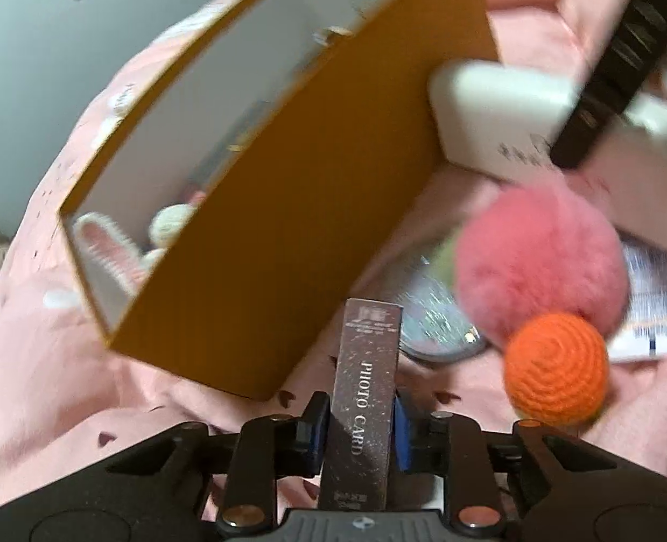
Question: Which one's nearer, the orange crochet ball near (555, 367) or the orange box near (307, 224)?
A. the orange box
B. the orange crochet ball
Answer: B

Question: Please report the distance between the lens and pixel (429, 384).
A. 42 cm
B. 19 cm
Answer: B

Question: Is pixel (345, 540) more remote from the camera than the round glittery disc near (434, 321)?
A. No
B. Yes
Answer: A

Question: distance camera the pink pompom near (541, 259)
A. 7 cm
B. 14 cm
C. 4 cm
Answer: B

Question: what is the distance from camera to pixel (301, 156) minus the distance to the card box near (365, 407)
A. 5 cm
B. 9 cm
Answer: A

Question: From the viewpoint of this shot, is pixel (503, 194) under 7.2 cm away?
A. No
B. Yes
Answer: A

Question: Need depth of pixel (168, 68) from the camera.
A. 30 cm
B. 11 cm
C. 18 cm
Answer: A

